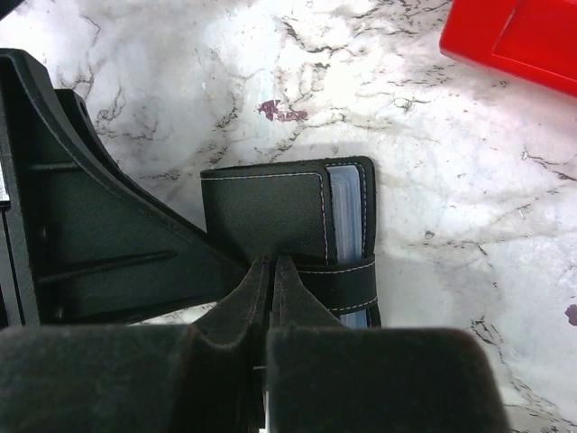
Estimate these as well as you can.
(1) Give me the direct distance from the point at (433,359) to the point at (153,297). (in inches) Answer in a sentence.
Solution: From the point at (433,359) to the point at (153,297) it is 5.4 in.
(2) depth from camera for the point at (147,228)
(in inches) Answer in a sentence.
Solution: The camera is separated from the point at (147,228) by 5.6 in.
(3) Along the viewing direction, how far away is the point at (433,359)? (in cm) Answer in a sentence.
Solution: The point at (433,359) lies at roughly 3.1 cm from the camera.
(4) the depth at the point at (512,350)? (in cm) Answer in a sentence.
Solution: In this image, the depth of the point at (512,350) is roughly 14.5 cm.
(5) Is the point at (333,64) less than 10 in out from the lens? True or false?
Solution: true
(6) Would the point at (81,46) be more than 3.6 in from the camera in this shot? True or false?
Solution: true
